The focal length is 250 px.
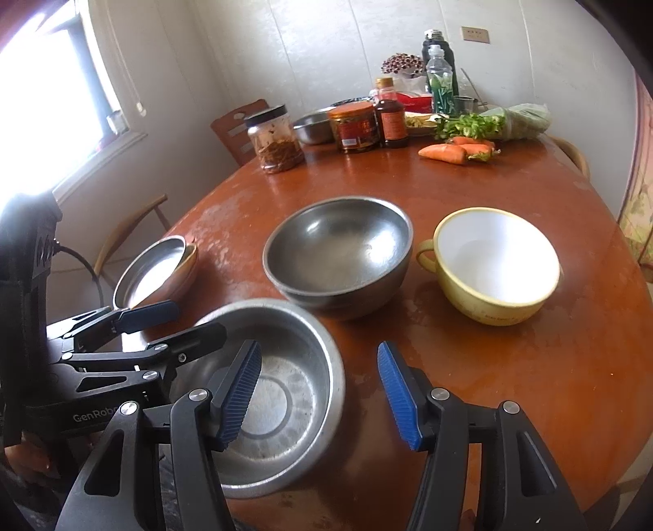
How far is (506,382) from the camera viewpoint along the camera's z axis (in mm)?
135

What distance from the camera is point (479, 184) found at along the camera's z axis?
30.3 centimetres

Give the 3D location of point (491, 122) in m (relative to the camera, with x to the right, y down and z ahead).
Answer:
(0.338, -0.312, 0.345)

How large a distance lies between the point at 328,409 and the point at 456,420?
0.075 m

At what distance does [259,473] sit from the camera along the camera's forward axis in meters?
0.126

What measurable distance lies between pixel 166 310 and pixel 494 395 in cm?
26.2

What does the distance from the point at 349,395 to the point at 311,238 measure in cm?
13.6

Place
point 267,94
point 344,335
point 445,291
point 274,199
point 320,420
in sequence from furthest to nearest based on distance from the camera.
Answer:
point 267,94
point 274,199
point 344,335
point 445,291
point 320,420

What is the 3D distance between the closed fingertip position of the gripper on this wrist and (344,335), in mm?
76

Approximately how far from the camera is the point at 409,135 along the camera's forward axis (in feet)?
1.545

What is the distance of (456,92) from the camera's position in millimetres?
484

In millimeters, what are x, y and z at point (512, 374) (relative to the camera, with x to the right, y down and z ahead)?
(140, 70, 136)

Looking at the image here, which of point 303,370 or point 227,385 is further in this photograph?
point 303,370

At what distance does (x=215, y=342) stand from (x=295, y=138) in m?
0.470

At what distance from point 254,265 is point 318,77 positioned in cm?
120.5

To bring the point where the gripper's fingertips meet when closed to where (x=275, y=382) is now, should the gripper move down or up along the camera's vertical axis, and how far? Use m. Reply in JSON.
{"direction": "down", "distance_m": 0.045}

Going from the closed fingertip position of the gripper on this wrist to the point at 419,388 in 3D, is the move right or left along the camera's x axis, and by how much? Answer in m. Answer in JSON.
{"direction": "right", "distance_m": 0.034}

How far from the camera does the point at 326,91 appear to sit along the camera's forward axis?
1022 mm

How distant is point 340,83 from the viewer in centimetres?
96.6

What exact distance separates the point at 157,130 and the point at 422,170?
1212 millimetres

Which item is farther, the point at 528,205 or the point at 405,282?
the point at 528,205

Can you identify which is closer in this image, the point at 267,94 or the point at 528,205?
the point at 528,205

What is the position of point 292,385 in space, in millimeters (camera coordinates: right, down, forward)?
(-22, 81, 180)

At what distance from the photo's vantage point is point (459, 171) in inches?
13.27

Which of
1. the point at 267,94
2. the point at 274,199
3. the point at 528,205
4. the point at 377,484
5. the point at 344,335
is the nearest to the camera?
the point at 377,484

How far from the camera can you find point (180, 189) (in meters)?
1.090

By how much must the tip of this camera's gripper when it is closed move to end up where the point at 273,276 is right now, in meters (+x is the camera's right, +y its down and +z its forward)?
(-0.035, -0.039, 0.048)
